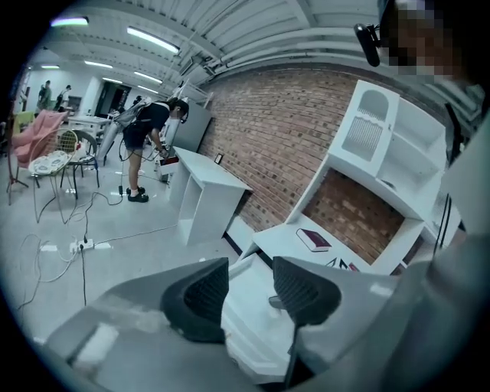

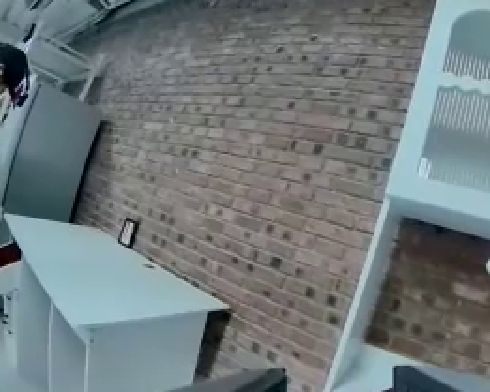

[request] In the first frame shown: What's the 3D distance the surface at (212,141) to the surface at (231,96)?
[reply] Just about 847 mm.
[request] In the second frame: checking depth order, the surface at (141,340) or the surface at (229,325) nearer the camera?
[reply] Looks like the surface at (141,340).
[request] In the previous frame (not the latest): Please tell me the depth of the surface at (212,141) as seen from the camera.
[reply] It's 1773 mm away.
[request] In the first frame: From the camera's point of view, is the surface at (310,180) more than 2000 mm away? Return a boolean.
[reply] False
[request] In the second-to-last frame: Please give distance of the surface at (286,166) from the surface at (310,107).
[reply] Around 634 mm.
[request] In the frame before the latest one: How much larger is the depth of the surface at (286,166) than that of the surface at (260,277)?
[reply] Something like 532 mm.
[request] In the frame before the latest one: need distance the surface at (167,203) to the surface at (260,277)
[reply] Straight line: 1517 mm.
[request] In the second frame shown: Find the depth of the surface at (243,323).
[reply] 1078 mm from the camera.
